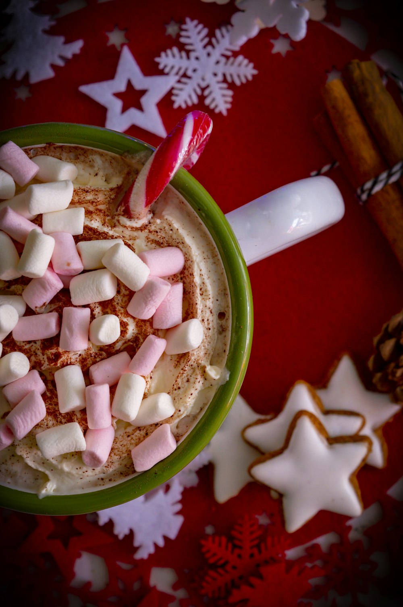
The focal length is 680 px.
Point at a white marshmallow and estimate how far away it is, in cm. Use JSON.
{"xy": [70, 388], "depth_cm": 25.6}
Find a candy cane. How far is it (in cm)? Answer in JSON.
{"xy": [168, 162], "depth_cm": 25.4}
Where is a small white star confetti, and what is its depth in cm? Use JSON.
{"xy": [121, 86], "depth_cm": 34.3}
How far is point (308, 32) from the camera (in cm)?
35.0
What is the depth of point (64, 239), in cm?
25.5
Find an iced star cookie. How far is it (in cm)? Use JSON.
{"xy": [313, 471], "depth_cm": 33.2}
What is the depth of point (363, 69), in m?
0.334
